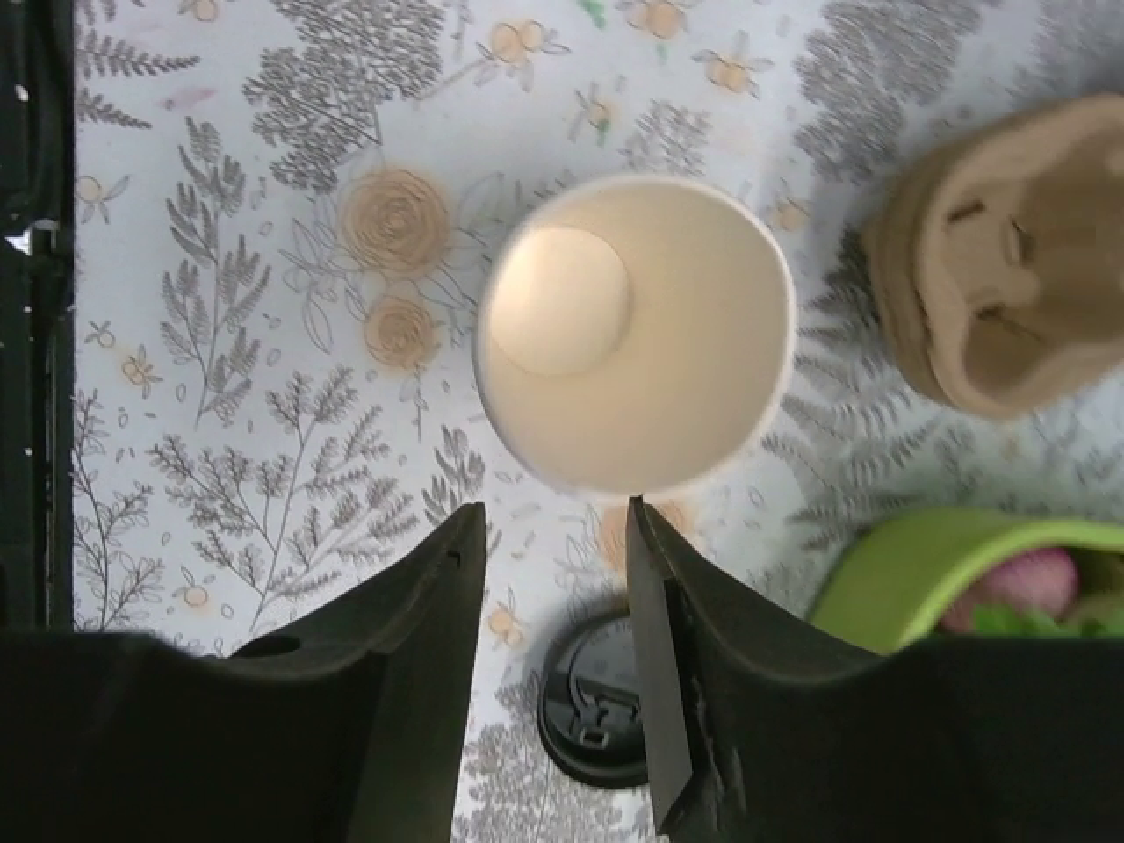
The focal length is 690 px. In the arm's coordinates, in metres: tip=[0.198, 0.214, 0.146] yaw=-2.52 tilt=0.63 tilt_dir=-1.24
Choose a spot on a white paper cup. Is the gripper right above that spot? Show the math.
White paper cup: pixel (680, 381)
Spot straight below the gripper: (532, 469)
Error right in the picture ~ 0.057 m
Error up in the picture ~ 0.012 m
Picture right, in the arm's axes = (cos(yaw), sin(yaw)) = (cos(-2.52), sin(-2.52)) = (-0.813, -0.582)
Picture up, in the arm's axes = (-sin(yaw), cos(yaw)) = (0.582, -0.813)
Move = error right * picture right + error up * picture up = 0.057 * (-0.813, -0.582) + 0.012 * (0.582, -0.813) = (-0.039, -0.043) m
Target = tip + move = (0.198, 0.214) + (-0.039, -0.043) = (0.159, 0.171) m
Length of the move = sqrt((-0.039)**2 + (-0.043)**2) = 0.058 m
Lined up (within 0.02 m)? 0.058 >= 0.02, so no
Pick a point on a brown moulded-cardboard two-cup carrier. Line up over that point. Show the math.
Brown moulded-cardboard two-cup carrier: pixel (996, 241)
Spot straight below the gripper: (532, 469)
Error right in the picture ~ 0.213 m
Error up in the picture ~ 0.058 m
Picture right, in the arm's axes = (cos(yaw), sin(yaw)) = (cos(-2.52), sin(-2.52)) = (-0.813, -0.582)
Picture up, in the arm's axes = (-sin(yaw), cos(yaw)) = (0.582, -0.813)
Move = error right * picture right + error up * picture up = 0.213 * (-0.813, -0.582) + 0.058 * (0.582, -0.813) = (-0.139, -0.171) m
Target = tip + move = (0.198, 0.214) + (-0.139, -0.171) = (0.059, 0.043) m
Length of the move = sqrt((-0.139)**2 + (-0.171)**2) = 0.220 m
Lined up before moving (within 0.02 m)? 0.220 >= 0.02, so no
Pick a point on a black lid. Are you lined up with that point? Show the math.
Black lid: pixel (590, 727)
Spot straight below the gripper: (532, 469)
Error right in the picture ~ 0.044 m
Error up in the picture ~ -0.173 m
Picture right, in the arm's axes = (cos(yaw), sin(yaw)) = (cos(-2.52), sin(-2.52)) = (-0.813, -0.582)
Picture up, in the arm's axes = (-sin(yaw), cos(yaw)) = (0.582, -0.813)
Move = error right * picture right + error up * picture up = 0.044 * (-0.813, -0.582) + (-0.173) * (0.582, -0.813) = (-0.136, 0.115) m
Target = tip + move = (0.198, 0.214) + (-0.136, 0.115) = (0.062, 0.329) m
Length of the move = sqrt((-0.136)**2 + 0.115**2) = 0.178 m
Lined up (within 0.02 m)? 0.178 >= 0.02, so no
